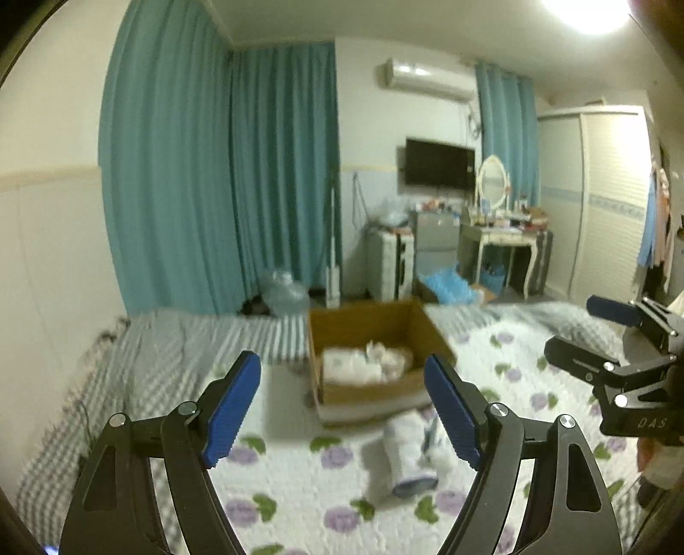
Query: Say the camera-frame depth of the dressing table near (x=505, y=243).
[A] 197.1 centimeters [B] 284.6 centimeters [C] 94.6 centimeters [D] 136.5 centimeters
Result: A
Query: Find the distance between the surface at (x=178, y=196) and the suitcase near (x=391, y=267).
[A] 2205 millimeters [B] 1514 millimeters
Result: B
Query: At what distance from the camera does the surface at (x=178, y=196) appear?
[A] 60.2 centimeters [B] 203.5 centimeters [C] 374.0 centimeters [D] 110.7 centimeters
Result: D
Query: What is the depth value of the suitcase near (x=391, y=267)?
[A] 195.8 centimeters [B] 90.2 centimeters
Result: A
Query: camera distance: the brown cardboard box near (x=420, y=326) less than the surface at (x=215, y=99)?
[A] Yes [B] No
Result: A
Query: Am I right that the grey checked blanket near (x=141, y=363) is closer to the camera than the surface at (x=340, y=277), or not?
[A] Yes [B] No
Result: A
